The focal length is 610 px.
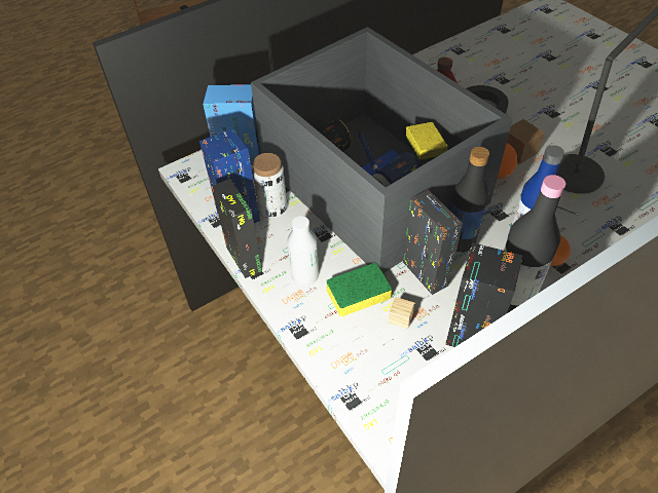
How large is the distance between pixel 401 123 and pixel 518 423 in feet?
2.212

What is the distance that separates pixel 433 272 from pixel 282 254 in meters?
0.301

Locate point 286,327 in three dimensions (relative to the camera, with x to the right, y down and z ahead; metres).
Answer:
(-0.077, 0.145, 1.090)

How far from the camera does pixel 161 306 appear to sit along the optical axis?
6.846 ft

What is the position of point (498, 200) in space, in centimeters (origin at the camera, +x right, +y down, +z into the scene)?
(34.9, -9.5, 127.2)

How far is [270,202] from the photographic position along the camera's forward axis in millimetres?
1215

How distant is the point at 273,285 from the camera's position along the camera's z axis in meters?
1.149

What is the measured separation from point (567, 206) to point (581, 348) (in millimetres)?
424

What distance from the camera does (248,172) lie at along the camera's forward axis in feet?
3.736

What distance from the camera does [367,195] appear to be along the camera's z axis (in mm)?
1033

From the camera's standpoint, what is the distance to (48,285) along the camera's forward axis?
215.6 centimetres

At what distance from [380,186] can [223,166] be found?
0.977 ft

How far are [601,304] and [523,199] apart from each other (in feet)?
1.102

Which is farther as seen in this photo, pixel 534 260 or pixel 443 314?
pixel 443 314

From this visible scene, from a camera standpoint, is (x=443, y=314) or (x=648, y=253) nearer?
(x=648, y=253)

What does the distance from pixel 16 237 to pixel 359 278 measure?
1.744m

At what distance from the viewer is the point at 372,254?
1131mm

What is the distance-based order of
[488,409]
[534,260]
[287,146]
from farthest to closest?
1. [287,146]
2. [534,260]
3. [488,409]

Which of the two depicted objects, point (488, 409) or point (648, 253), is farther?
point (488, 409)

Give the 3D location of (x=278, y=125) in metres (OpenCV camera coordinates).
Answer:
(-0.100, -0.237, 1.186)

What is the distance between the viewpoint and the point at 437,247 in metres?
1.028

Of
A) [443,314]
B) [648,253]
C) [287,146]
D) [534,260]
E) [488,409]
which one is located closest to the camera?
[648,253]

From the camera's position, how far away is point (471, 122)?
117.0cm
